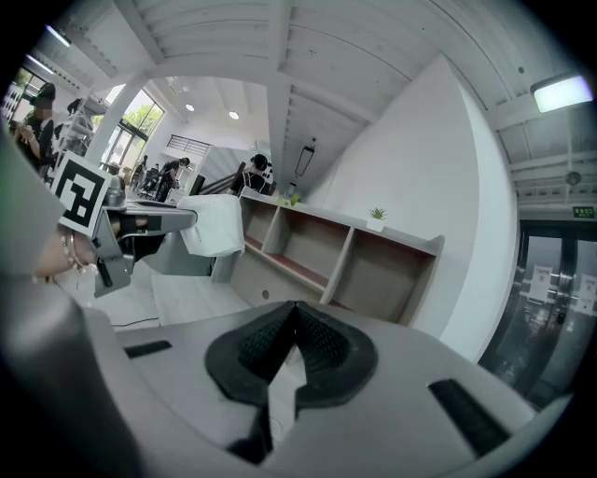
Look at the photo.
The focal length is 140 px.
### Depth reading at the spot at (246, 329) (centimetres)?
About 6.6 cm

### camera distance: the spot at (340, 126) less than the pack seen at (215, 224)?
No

### Where along the depth axis is the spot at (311, 243), counting from the camera (centimetres)?
About 61.2 cm

### Which is the more distant of the spot at (318, 144) and the spot at (277, 330)?
The spot at (318, 144)

### Tell me how far into the scene the spot at (322, 141) sits, measured from the camera. Measure in centimetres.
About 224.2 cm

### need distance the spot at (340, 126) to the spot at (311, 243)
Measure in centimetres.
About 208.7 cm

### depth from camera for the spot at (328, 322)
Measure in centimetres.
About 7.5 cm

### What is the direct line distance between the pack seen at (215, 224) and the spot at (246, 329) (centimetres)?
About 18.6 cm

